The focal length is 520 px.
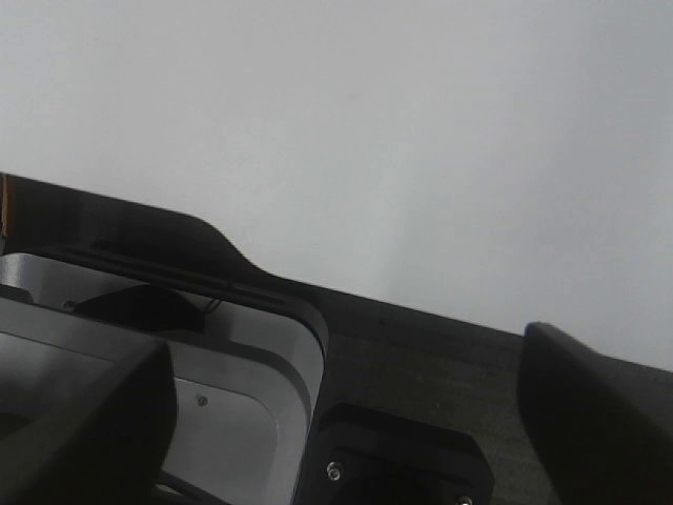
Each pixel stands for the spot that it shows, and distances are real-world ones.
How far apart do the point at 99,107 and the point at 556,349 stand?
0.982 ft

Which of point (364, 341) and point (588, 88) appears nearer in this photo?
point (588, 88)

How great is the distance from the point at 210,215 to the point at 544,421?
0.24m

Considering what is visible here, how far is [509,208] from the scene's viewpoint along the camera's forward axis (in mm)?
301

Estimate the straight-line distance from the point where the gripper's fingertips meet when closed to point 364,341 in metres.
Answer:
1.21

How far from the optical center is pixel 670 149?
11.55 inches

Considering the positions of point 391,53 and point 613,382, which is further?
point 391,53

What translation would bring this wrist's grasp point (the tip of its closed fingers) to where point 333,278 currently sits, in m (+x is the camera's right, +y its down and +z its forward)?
(-0.002, -0.004, 0.190)

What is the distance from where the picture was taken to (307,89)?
307mm

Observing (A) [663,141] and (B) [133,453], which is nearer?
(B) [133,453]

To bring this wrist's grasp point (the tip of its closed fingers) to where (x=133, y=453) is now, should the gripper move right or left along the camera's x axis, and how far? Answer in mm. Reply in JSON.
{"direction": "left", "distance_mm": 38}

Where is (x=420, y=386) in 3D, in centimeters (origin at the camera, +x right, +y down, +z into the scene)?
(20.8, 38.1, 130.6)

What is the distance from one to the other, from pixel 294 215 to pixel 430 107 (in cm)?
10.0

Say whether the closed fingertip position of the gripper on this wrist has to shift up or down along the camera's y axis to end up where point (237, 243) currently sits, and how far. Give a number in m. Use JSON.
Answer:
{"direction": "up", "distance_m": 0.025}

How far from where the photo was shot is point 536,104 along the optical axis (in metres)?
0.30

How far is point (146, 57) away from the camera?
31.4 cm

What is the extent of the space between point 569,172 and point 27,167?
32.0 centimetres

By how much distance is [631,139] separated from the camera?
0.966ft

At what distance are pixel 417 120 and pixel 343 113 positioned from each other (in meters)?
0.04

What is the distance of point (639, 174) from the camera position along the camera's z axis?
29.5 centimetres

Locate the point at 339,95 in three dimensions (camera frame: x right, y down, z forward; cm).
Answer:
(0.2, -8.0, 30.6)

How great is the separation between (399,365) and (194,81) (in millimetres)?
1099

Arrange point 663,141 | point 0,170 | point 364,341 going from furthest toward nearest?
1. point 364,341
2. point 0,170
3. point 663,141

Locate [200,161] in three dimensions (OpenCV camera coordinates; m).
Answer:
(-0.081, -0.043, 0.314)

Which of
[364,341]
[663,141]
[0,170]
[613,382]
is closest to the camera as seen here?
[613,382]

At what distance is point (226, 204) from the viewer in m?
0.31

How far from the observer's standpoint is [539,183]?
0.30 m
